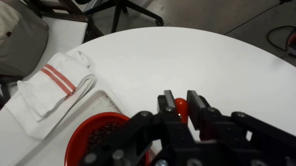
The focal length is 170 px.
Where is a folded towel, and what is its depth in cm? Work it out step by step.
Position in the image: (53, 85)
Endpoints: (19, 123), (77, 60)
Size in pixels = √((77 − 19)² + (123 − 60)²) = 86 px
True size ≈ 18.9 cm
Depth = focal length × true size ÷ size in pixels = 170 × 18.9 ÷ 86 = 37.4 cm
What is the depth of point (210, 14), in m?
1.31
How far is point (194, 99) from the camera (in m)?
0.15
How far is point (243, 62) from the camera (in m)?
0.37
